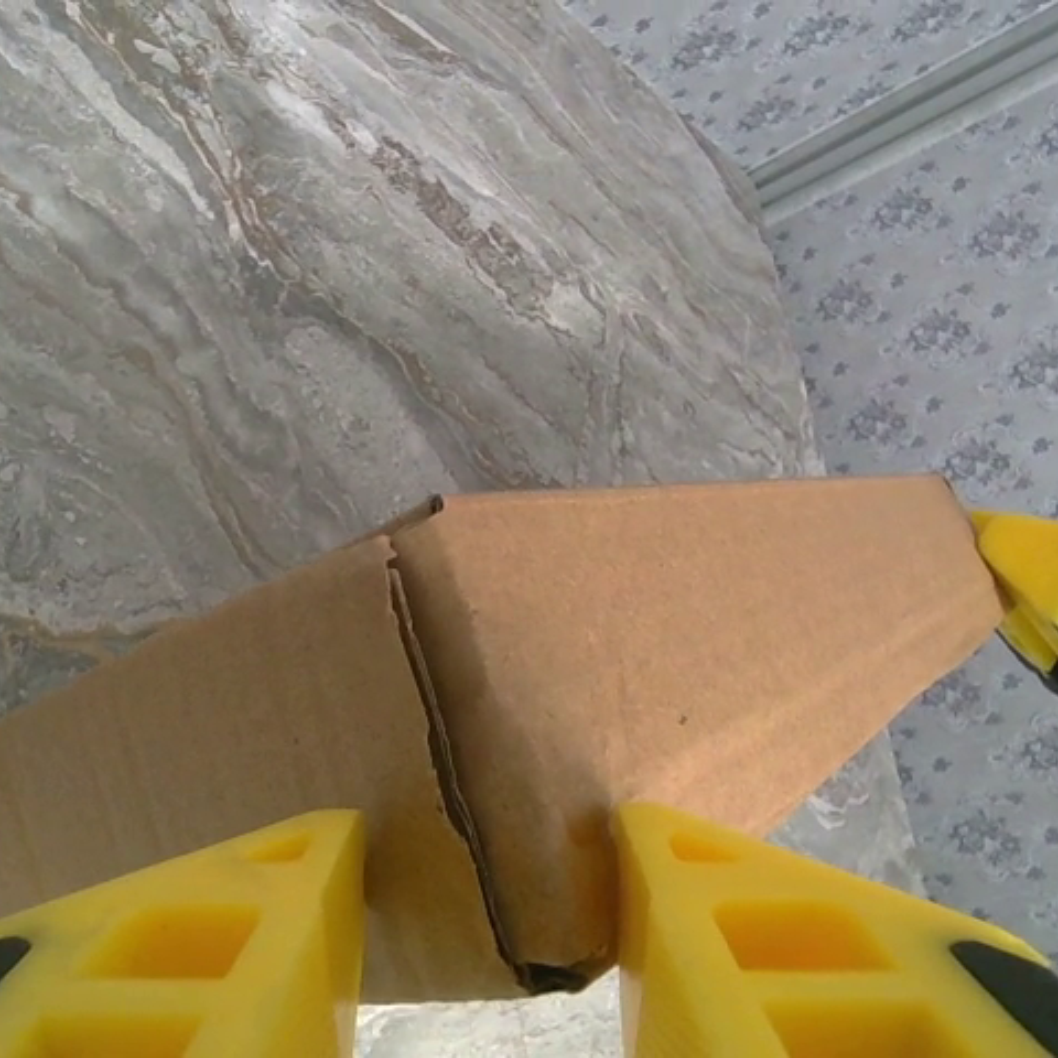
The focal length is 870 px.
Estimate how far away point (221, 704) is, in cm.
11.3
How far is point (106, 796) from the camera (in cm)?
13.2
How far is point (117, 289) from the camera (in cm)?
25.5
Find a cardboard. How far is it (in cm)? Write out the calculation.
Location: (516, 662)
Opposite edges: (364, 541), (579, 986)
Size in the image = sqrt((579 - 364)^2 + (986 - 541)^2) = 494 px
Physical size ≈ 5.2 cm
Depth = focal length * physical size / size in the image = 870 * 5.2 / 494 = 9.2 cm
